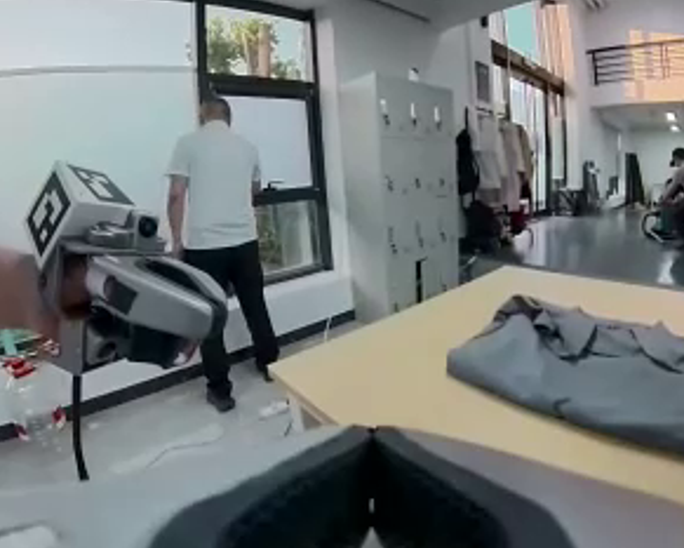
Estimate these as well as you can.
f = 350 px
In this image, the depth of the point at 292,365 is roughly 0.73m.
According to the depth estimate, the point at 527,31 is 4.78m from the camera.
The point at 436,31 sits 3.04m from the camera.
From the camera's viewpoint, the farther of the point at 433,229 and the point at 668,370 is the point at 433,229.
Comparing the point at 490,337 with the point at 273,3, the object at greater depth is the point at 273,3.
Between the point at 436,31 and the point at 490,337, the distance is 3.53m.
